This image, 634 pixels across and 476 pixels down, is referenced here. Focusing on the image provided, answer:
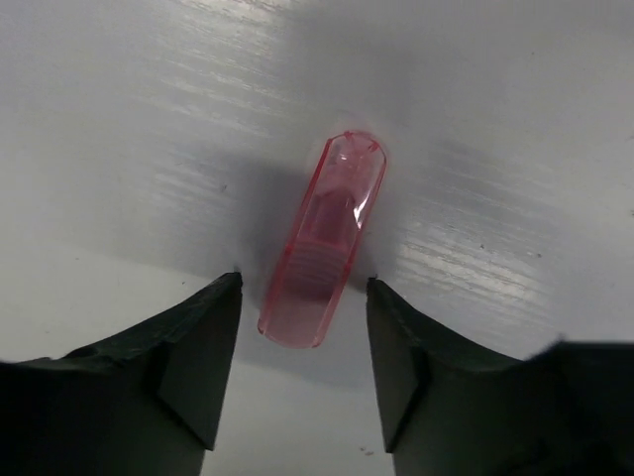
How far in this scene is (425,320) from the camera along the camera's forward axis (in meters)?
0.099

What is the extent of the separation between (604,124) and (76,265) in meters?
0.193

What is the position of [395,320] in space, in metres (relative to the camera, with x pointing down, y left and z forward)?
(0.020, -0.020, 0.097)

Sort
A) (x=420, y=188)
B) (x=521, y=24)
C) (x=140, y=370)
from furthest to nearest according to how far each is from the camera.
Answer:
(x=420, y=188) > (x=521, y=24) > (x=140, y=370)

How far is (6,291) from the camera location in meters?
0.158

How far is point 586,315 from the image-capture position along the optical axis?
156mm

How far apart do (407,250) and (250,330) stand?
73 millimetres

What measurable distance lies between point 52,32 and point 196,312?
0.094m

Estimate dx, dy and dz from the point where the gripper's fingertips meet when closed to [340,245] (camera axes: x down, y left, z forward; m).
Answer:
(-0.015, -0.014, -0.012)

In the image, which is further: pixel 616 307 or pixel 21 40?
pixel 616 307

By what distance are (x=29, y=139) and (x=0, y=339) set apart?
0.322ft

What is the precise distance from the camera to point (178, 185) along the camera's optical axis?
13.5 cm

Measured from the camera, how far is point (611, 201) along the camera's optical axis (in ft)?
0.439

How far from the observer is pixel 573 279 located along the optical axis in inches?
5.85

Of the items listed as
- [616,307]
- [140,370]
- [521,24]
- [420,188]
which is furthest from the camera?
[616,307]

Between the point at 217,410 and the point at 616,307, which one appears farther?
the point at 616,307

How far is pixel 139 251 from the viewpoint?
14.8 cm

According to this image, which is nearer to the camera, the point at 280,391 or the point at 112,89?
the point at 112,89

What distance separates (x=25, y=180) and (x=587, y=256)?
0.676ft

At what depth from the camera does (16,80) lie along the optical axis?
121 millimetres

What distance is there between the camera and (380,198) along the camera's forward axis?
0.444 feet

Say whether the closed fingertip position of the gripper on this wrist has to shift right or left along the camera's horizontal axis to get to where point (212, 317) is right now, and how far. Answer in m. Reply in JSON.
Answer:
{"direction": "left", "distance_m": 0.025}

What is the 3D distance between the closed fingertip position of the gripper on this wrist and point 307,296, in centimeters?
0.6

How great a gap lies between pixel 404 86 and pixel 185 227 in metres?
0.089

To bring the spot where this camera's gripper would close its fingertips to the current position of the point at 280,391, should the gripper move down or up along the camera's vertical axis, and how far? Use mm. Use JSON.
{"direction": "down", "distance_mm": 53}

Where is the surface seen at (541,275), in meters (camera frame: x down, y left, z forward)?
(0.013, -0.086, 0.148)

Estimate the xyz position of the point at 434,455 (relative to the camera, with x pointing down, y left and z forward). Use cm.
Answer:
(3.9, -2.1, 7.0)
